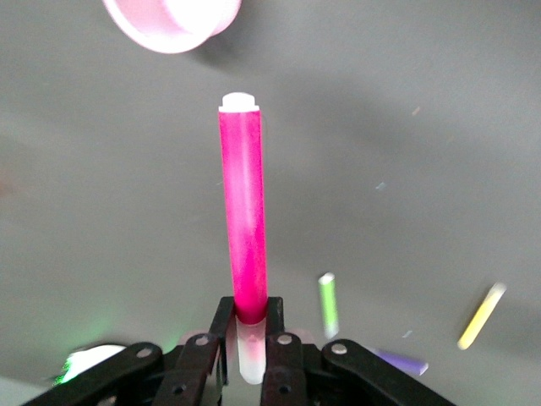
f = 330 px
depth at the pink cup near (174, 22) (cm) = 32.2
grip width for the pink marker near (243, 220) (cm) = 1.4
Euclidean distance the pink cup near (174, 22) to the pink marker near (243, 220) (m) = 0.284
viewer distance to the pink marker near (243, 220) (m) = 0.127
